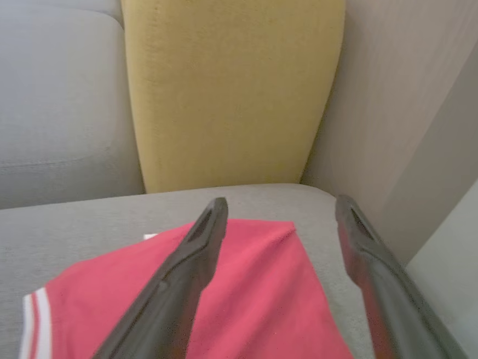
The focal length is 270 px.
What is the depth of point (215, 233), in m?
0.088
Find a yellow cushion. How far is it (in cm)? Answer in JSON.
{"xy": [228, 74], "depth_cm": 35.7}
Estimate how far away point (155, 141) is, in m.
0.414
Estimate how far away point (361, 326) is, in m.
0.244
